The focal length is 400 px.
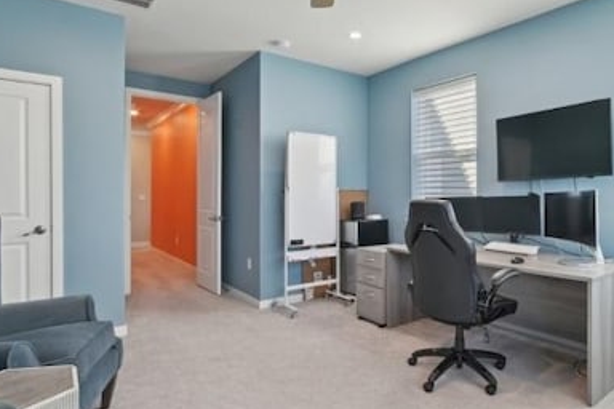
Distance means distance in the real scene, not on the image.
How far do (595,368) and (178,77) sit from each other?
5465 mm

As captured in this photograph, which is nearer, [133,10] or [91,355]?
[91,355]

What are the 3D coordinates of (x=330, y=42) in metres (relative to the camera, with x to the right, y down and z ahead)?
(0.26, -1.62, 4.00)

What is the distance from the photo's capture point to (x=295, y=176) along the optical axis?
4.32 m

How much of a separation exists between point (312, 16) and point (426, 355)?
284cm

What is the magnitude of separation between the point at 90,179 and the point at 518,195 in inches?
140

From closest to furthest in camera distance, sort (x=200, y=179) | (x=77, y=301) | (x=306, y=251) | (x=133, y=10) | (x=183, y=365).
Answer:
(x=77, y=301)
(x=183, y=365)
(x=133, y=10)
(x=306, y=251)
(x=200, y=179)

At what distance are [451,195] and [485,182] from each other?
408 mm

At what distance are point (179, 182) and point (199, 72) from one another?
286cm

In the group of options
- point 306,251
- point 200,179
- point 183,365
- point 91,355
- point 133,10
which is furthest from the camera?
point 200,179

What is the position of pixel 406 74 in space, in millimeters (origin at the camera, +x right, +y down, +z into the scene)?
(1174, -1508, 4466)

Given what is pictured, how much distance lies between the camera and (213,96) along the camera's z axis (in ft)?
16.9

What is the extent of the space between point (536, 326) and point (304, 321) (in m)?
2.06

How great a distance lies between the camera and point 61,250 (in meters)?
3.55

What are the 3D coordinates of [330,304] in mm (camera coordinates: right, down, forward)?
(296, 1081, 4449)

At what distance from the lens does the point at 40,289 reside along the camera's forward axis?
348 centimetres

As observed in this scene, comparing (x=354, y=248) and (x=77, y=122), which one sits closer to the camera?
(x=77, y=122)

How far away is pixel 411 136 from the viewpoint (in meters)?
4.42

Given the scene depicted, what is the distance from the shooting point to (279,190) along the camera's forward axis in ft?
15.1

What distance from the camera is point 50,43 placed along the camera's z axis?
11.6ft

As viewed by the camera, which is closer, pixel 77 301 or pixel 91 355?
pixel 91 355

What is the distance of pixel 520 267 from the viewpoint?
7.78 ft

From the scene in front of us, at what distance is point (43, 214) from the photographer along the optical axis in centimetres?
351
